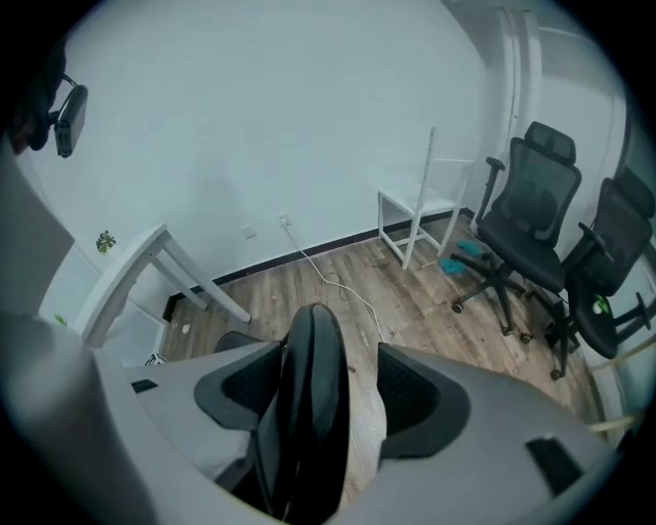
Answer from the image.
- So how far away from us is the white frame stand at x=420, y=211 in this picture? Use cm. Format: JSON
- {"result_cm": 71.1}
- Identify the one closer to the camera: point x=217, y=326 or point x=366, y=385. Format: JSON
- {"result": "point x=366, y=385"}
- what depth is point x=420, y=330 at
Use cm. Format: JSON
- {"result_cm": 75.1}
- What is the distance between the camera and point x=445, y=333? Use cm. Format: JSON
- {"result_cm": 70.8}
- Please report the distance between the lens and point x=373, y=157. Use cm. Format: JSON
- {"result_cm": 84.0}
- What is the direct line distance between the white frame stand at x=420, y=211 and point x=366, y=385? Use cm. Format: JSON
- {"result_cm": 90.8}
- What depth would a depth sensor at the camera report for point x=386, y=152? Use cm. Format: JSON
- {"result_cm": 83.1}
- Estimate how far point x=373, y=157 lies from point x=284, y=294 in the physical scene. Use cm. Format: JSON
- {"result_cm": 109.2}
